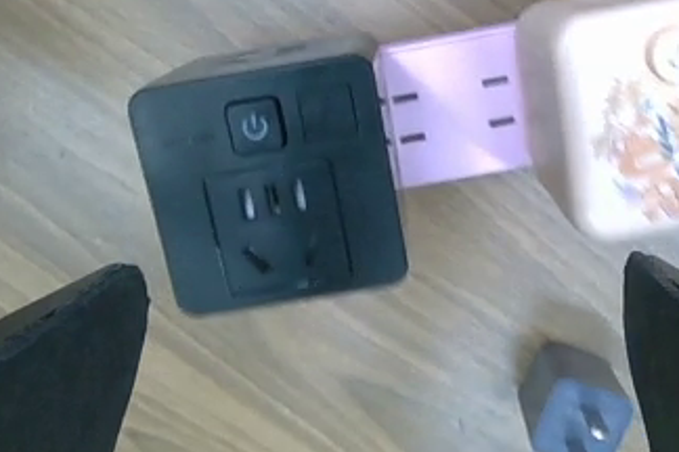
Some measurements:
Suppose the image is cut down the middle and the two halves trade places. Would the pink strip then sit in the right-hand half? no
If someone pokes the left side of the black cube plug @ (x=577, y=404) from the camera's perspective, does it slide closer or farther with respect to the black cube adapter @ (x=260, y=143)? farther
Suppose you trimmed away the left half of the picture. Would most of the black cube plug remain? yes
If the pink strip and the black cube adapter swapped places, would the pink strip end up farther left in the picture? yes
